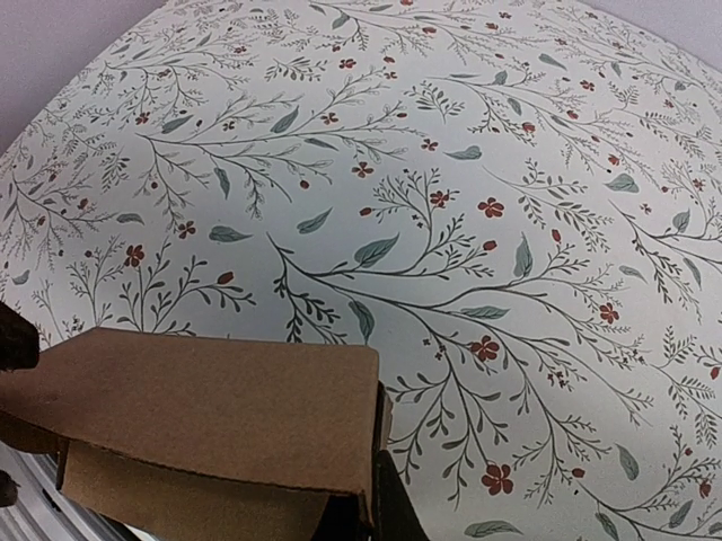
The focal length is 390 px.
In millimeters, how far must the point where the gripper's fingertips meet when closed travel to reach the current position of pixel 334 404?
28

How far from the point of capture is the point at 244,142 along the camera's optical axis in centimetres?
28.8

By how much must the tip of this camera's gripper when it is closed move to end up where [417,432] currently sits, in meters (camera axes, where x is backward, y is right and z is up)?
(-0.096, 0.028, -0.034)

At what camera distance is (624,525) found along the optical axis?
0.151m

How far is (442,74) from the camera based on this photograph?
31.1cm

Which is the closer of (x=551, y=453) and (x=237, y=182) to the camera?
(x=551, y=453)

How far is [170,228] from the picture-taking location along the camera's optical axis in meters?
0.256

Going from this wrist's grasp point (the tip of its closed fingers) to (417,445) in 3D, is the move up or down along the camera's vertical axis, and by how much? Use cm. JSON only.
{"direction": "down", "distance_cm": 4.1}

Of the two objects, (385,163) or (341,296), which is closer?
(341,296)

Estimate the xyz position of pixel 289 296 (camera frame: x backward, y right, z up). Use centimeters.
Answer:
(-22.8, -4.4, -1.7)

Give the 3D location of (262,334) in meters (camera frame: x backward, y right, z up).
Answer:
(-0.219, -0.059, -0.039)

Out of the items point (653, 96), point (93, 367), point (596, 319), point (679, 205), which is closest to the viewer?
point (93, 367)

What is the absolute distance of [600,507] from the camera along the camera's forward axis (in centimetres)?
15.9

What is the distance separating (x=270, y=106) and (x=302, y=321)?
0.196 metres

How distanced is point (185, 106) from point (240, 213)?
156 millimetres

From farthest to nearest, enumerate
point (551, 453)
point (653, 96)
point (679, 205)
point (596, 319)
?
1. point (653, 96)
2. point (679, 205)
3. point (596, 319)
4. point (551, 453)

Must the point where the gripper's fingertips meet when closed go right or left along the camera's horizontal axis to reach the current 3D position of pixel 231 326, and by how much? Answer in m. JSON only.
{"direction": "left", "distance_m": 0.080}

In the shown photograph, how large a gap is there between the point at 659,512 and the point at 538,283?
0.170 m

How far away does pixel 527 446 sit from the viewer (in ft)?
0.591

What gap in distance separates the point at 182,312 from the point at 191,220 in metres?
0.071

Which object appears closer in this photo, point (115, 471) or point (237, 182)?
point (115, 471)

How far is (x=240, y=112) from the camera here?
1.001ft

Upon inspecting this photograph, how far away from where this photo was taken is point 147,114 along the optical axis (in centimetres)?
32.1

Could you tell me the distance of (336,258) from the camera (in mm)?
237

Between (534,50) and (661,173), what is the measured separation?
18.1cm

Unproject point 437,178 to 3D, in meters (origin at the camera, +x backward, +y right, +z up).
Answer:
(-0.259, 0.052, 0.062)

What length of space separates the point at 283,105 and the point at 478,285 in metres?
0.218
